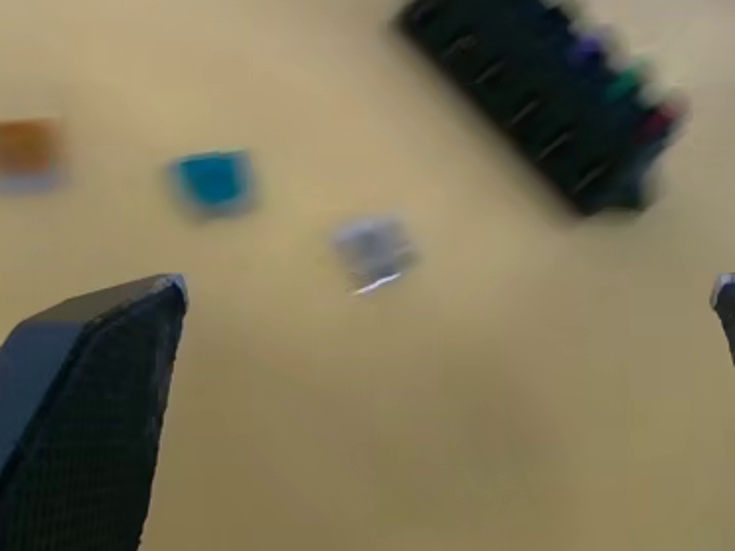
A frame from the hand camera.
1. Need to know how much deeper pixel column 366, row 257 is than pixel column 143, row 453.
About 12.6 cm
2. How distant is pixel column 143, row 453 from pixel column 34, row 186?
About 12.5 cm
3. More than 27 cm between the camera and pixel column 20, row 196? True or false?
False
